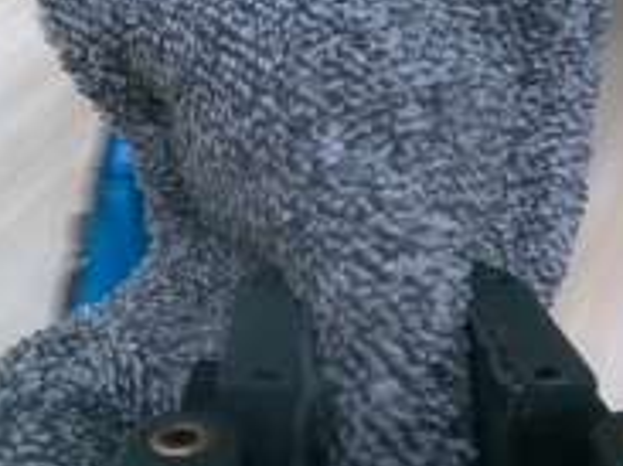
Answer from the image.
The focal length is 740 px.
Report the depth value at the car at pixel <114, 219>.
15.2 centimetres
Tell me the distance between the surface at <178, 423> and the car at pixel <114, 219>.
9.0 centimetres
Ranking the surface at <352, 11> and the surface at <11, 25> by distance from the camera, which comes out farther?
the surface at <11, 25>
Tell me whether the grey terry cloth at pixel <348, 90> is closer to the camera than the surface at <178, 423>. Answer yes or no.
no
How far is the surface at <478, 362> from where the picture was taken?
8.0 centimetres
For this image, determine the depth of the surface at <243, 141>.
9.1 centimetres
